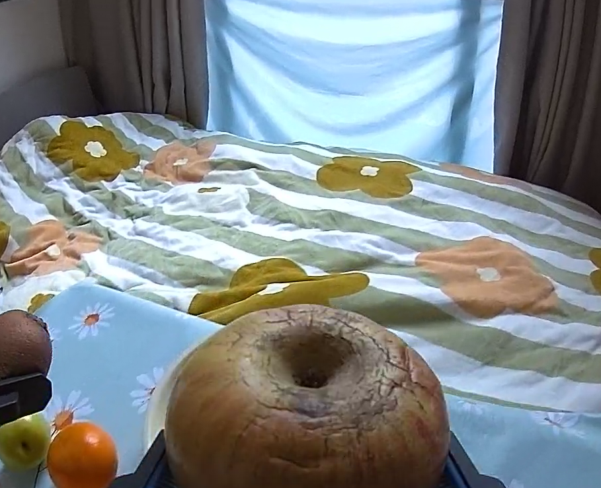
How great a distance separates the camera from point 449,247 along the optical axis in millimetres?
810

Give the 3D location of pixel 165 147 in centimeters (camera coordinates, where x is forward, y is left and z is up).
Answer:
(130.0, 44.7, 34.1)

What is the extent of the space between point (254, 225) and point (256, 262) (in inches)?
5.88

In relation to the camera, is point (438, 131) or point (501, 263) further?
point (438, 131)

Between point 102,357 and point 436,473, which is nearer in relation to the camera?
point 436,473

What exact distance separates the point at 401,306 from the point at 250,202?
48.8 cm

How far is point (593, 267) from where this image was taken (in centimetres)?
75.6

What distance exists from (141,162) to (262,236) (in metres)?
0.624

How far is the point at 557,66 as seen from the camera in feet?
3.318

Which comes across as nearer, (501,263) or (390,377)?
(390,377)

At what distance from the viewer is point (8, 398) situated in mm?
124

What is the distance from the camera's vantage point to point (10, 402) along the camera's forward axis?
12.2 centimetres

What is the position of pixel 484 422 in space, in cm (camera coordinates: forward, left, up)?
(27.4, -14.7, -13.5)

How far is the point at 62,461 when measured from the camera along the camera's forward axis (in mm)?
208

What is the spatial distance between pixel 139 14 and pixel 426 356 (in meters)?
1.519

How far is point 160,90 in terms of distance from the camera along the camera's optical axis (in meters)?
1.476

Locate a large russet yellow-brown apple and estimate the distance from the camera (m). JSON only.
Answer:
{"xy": [307, 438], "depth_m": 0.068}

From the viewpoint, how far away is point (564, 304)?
2.128 ft
